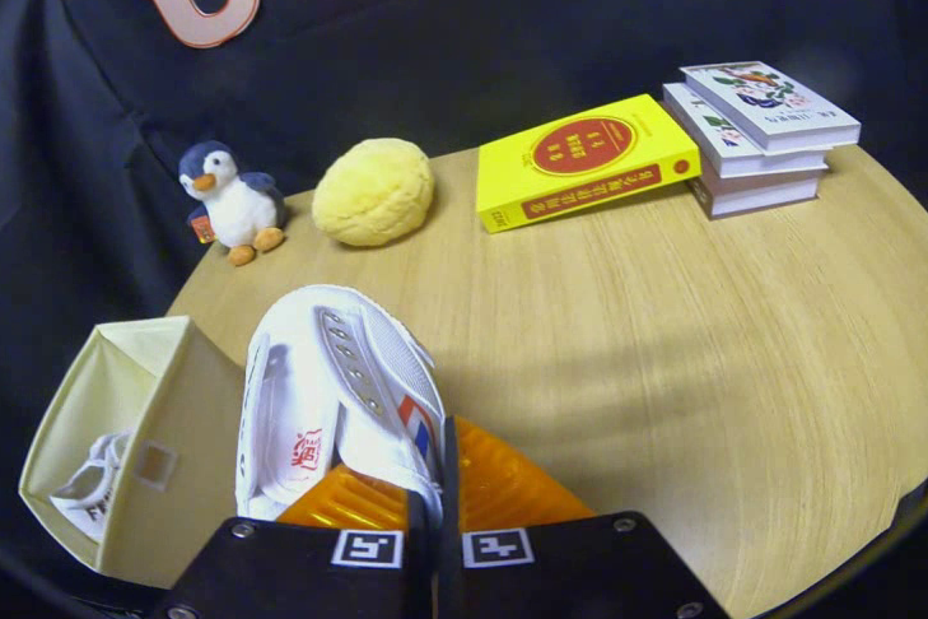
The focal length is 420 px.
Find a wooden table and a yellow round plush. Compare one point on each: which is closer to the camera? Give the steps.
Wooden table: pixel (686, 373), depth: about 27.1 cm
Yellow round plush: pixel (373, 192), depth: about 48.5 cm
Depths: 27.1 < 48.5
Closer: wooden table
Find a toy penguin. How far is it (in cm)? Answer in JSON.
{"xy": [233, 201], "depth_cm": 59.7}
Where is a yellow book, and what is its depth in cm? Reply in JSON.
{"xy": [584, 162], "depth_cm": 44.5}
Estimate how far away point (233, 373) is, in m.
0.29
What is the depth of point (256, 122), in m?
0.79
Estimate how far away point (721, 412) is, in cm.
23.4
